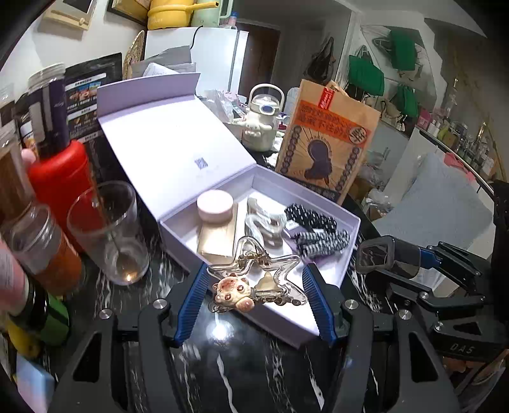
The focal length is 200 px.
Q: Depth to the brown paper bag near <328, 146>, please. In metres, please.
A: I'd say 0.317 metres.
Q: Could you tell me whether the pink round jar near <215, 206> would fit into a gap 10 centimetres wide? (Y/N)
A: Y
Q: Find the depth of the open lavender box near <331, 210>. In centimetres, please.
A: It's about 32.4 centimetres away.
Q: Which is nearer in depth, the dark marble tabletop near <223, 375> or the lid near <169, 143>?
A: The dark marble tabletop is closest.
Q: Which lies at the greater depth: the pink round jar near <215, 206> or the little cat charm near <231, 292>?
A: The pink round jar, I'd say.
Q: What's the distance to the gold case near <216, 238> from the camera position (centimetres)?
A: About 24.1 centimetres from the camera.
